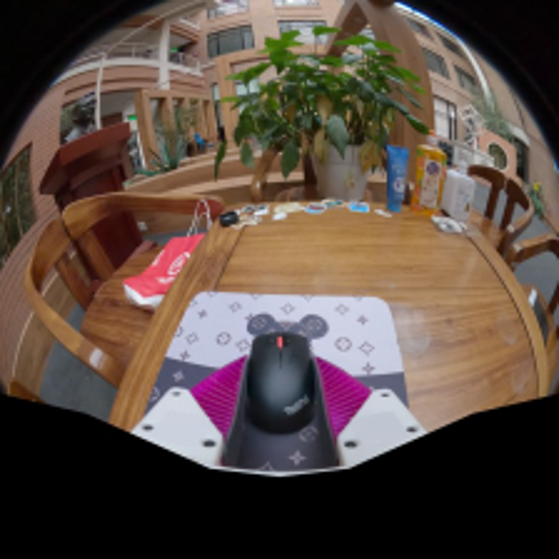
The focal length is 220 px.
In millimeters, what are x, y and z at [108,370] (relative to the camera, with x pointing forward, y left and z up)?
(237, 271, -145)

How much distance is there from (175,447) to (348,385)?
0.099 m

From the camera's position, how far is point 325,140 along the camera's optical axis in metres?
0.681

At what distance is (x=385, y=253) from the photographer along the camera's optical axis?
33.1cm

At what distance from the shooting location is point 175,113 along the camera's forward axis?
13.043 feet

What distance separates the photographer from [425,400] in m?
0.148

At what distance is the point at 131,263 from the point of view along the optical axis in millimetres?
747

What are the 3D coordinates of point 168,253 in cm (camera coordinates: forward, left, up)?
(65.0, 36.6, 8.4)

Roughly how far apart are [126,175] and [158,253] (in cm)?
525.7

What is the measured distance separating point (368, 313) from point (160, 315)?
26.8cm

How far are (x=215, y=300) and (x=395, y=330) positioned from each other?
0.225 m

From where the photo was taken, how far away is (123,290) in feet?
2.011

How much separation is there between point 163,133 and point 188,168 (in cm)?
398.4

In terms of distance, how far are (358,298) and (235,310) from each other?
152 millimetres

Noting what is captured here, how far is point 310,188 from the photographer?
3.844 ft

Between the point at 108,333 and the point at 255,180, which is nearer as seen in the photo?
the point at 108,333

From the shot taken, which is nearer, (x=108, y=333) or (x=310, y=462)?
(x=310, y=462)

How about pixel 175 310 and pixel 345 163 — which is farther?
pixel 345 163

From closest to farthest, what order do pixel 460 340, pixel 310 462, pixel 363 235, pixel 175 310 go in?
pixel 310 462 < pixel 460 340 < pixel 175 310 < pixel 363 235

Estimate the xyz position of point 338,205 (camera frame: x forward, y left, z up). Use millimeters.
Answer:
(490, -139, 175)

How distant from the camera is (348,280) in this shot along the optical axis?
28.8 centimetres

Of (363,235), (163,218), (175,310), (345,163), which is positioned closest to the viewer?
(175,310)

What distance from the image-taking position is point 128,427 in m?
0.141
